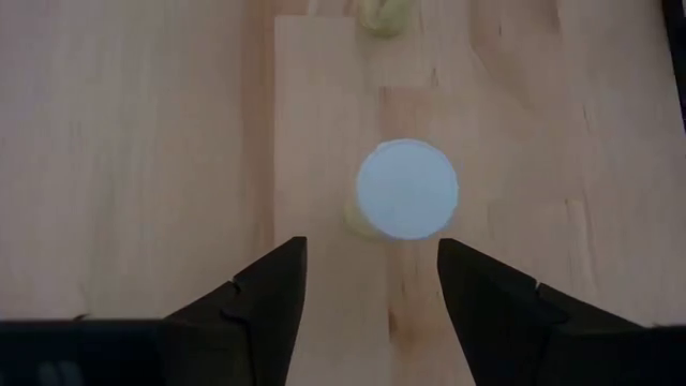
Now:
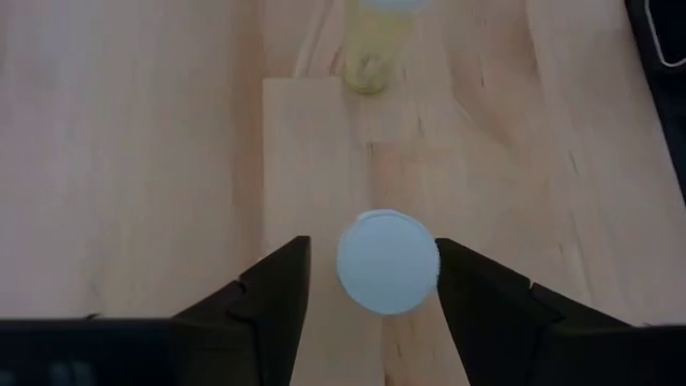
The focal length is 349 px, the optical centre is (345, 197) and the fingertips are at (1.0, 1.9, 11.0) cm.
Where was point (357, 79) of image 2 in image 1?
[372, 20]
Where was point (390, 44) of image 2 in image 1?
out of view
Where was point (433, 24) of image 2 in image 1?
out of view
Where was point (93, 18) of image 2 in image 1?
out of view
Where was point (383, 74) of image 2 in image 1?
[400, 15]
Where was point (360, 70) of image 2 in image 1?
[376, 9]
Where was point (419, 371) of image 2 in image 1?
[421, 310]
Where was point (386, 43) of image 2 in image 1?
out of view
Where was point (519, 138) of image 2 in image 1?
[533, 90]
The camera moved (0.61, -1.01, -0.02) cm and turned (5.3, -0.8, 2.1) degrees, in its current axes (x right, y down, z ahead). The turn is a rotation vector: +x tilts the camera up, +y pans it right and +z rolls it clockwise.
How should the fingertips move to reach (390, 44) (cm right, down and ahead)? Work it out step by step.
Match in image 1: out of view, so can't triangulate
Depth: about 12.8 cm
Right of the camera = (x - centre x) * depth / focal length = (390 - 345) * 12.8 / 349 = 1.7 cm
Down from the camera = (y - centre y) * depth / focal length = (44 - 197) * 12.8 / 349 = -5.6 cm
From the fingertips = (right, down, depth) - fingertips = (1.7, -5.6, 12.8) - (1.0, 1.9, 11.0) = (0.7, -7.5, 1.8) cm
Between the fingers? no
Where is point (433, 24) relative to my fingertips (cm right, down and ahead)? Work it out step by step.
Match in image 1: out of view, so can't triangulate
Depth: about 17.7 cm
Right of the camera = (x - centre x) * depth / focal length = (433 - 345) * 17.7 / 349 = 4.5 cm
Down from the camera = (y - centre y) * depth / focal length = (24 - 197) * 17.7 / 349 = -8.8 cm
From the fingertips = (right, down, depth) - fingertips = (4.5, -8.8, 17.7) - (1.0, 1.9, 11.0) = (3.5, -10.7, 6.7) cm
Between the fingers? no
